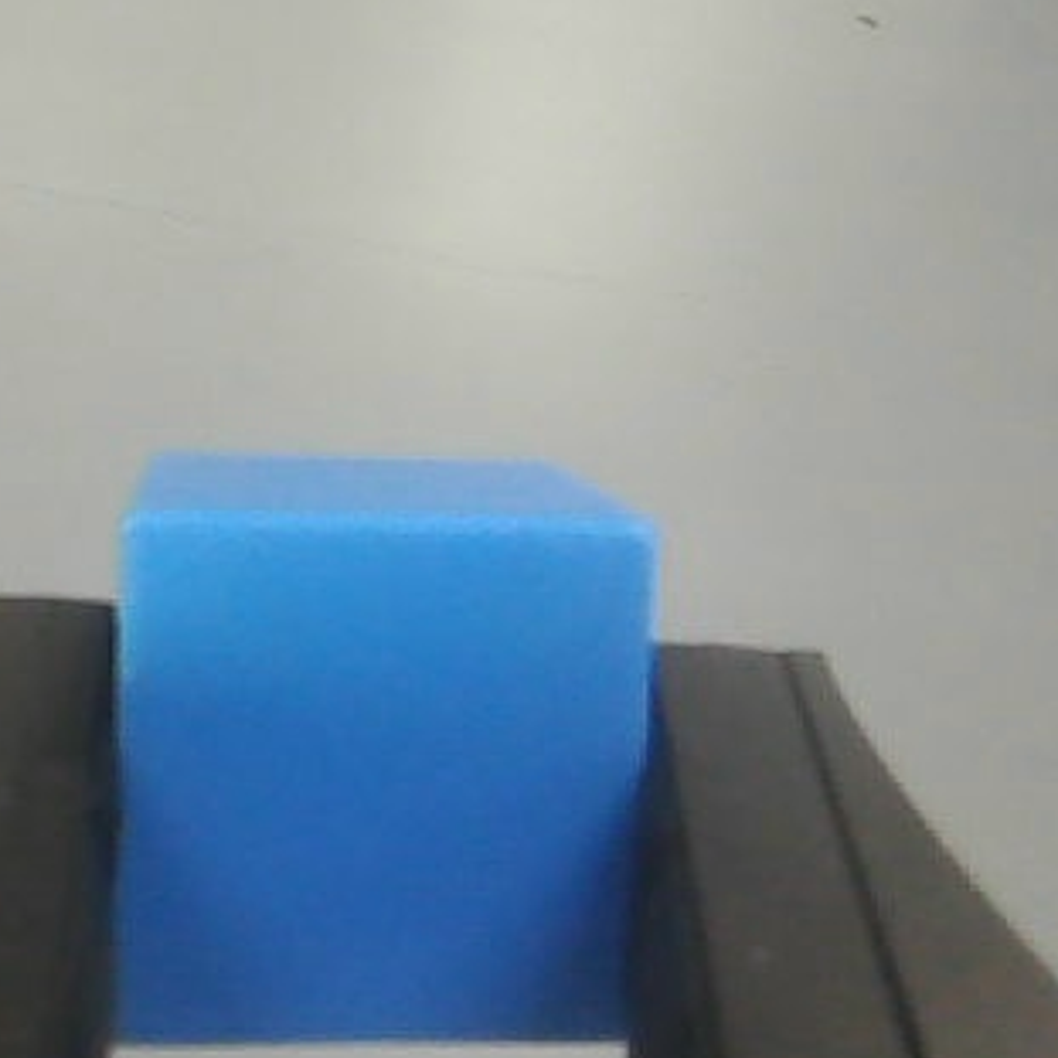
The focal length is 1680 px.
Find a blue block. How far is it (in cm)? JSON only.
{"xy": [386, 661], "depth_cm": 11.5}
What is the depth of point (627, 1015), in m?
0.122
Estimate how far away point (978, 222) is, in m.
1.998
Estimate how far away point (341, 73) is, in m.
2.065
